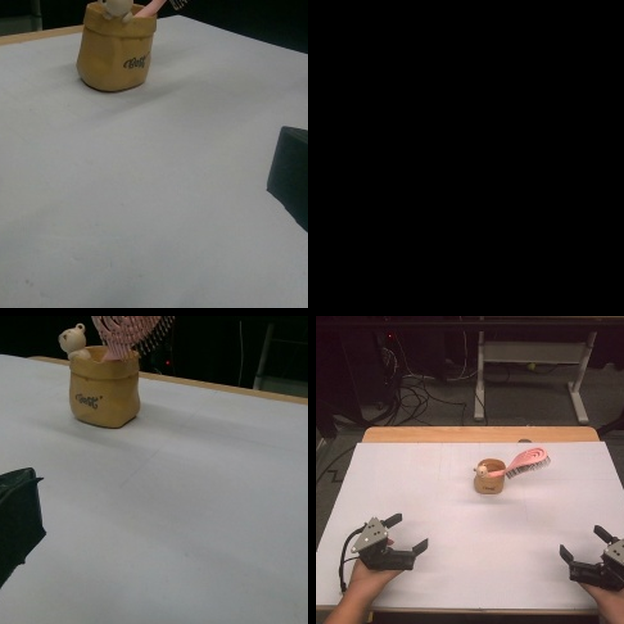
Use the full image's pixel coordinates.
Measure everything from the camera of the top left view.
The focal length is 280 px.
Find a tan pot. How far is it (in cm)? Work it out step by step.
Pixel: (116, 49)
Endpoints: (109, 90), (120, 18)
Span in pixels = sqrt((120 - 109)**2 + (90 - 18)**2) = 73 px
Actual span ~ 7.2 cm
Distance from the camera = focal length * actual span / span in pixels = 280 * 7.2 / 73 = 27.6 cm
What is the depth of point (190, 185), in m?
0.204
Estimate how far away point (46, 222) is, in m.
0.166
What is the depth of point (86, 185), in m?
0.193
